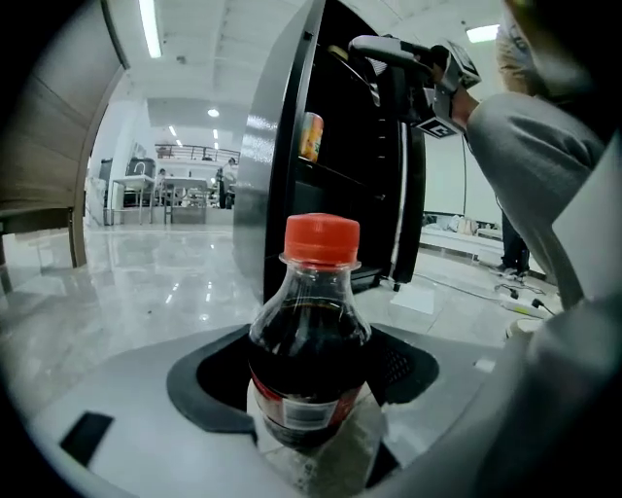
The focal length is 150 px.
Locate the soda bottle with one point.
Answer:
(309, 330)

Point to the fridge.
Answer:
[340,165]

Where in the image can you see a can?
(309, 136)

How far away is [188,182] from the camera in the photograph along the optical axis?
1.759 metres

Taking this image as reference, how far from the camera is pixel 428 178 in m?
2.656
